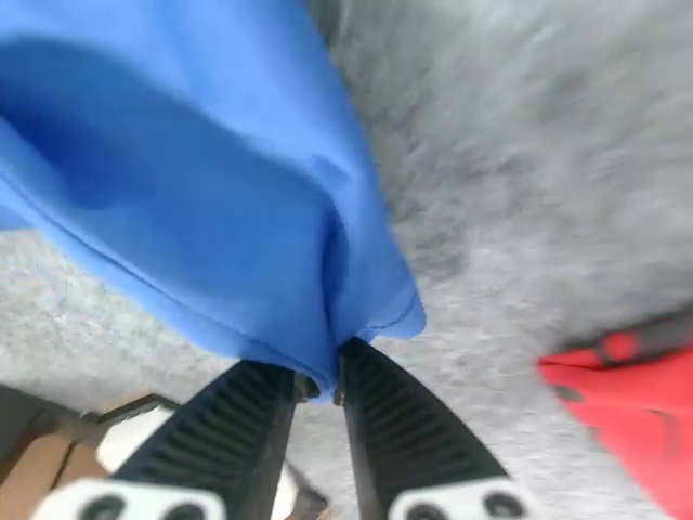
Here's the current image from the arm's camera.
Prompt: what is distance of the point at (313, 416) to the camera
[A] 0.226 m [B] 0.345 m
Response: A

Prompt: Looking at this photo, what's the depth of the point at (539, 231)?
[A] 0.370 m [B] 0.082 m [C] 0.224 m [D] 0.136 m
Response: D

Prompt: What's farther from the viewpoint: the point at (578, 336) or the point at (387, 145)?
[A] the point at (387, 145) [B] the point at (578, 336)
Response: B

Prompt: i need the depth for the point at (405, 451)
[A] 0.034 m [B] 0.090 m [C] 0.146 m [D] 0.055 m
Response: B

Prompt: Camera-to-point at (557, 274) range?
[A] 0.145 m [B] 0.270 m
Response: A

